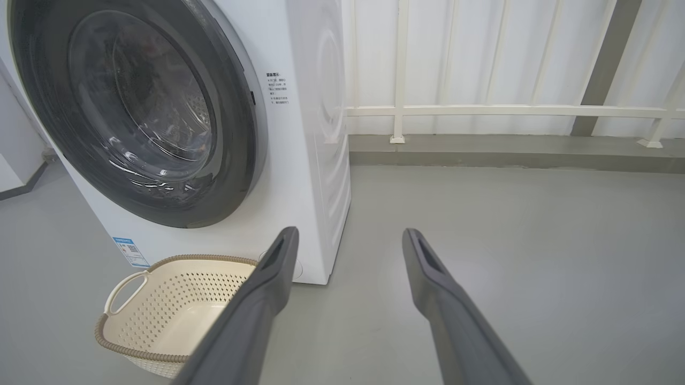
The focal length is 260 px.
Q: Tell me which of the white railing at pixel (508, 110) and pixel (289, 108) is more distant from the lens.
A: That would be the white railing at pixel (508, 110).
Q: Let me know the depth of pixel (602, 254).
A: Depth: 0.667 metres.
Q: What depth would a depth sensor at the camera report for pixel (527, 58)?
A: I'd say 1.046 metres.
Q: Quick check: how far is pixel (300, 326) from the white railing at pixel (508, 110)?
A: About 1.167 metres, straight-line.
